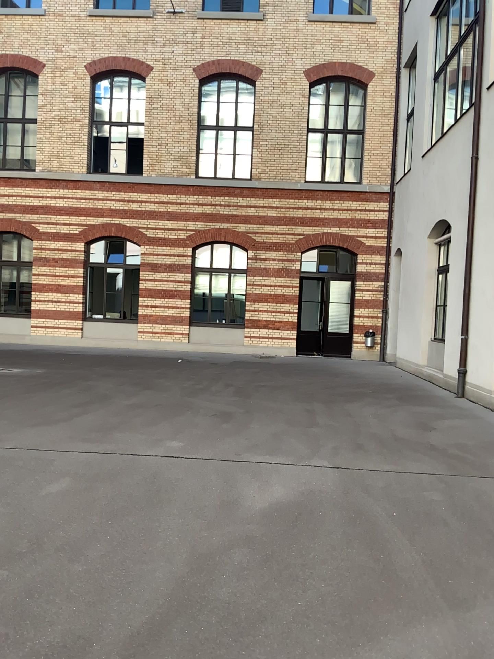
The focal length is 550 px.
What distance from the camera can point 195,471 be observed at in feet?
14.5

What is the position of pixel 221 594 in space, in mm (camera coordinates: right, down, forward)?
(-129, 1287, 2645)

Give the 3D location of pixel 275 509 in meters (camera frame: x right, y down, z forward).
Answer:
(0.18, 1.23, 3.71)

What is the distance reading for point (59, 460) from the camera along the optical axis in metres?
4.47

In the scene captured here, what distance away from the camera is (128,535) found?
322 cm

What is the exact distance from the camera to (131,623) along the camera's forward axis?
2395 mm

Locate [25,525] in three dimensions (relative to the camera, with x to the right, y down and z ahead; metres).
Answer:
(-1.33, 1.19, 3.30)

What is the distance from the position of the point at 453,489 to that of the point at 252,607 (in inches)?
93.9

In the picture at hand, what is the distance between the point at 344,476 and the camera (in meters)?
4.50

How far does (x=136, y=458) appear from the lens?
4648mm

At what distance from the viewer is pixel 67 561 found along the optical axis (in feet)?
9.49

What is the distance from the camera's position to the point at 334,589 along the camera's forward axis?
2732 millimetres

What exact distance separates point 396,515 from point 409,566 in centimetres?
74

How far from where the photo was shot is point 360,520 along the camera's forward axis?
3.61m
